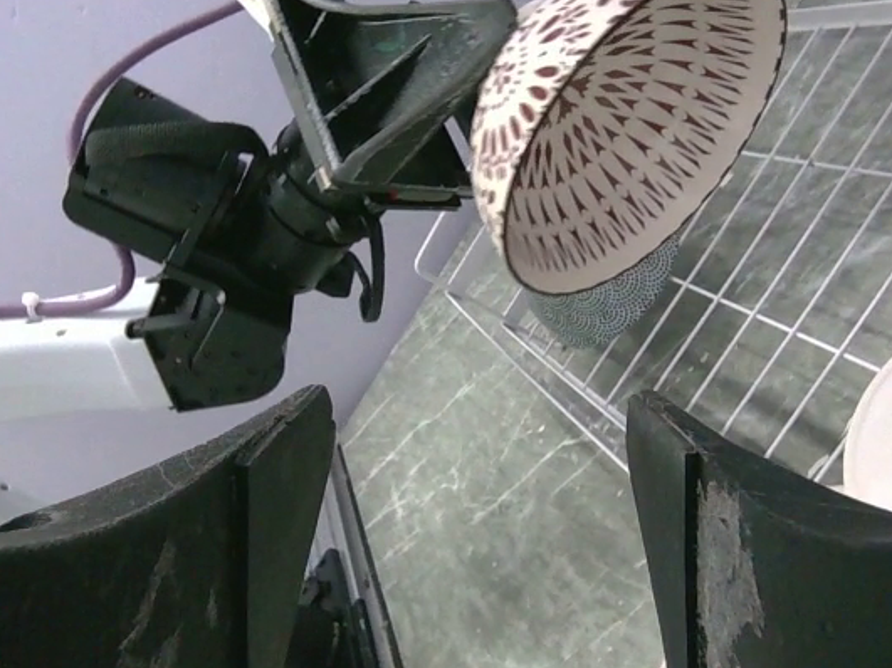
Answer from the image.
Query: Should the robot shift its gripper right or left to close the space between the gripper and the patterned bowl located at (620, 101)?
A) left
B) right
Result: B)
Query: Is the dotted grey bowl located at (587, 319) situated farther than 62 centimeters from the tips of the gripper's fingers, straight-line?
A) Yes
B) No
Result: B)
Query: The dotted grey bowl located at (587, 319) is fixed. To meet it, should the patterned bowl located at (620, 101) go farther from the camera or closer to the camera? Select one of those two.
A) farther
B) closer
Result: A)
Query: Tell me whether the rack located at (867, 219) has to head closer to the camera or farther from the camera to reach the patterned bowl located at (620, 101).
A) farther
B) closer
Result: B)
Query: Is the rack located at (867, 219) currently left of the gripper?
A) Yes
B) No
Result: B)
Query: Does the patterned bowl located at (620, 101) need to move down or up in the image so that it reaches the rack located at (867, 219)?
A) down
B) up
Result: A)
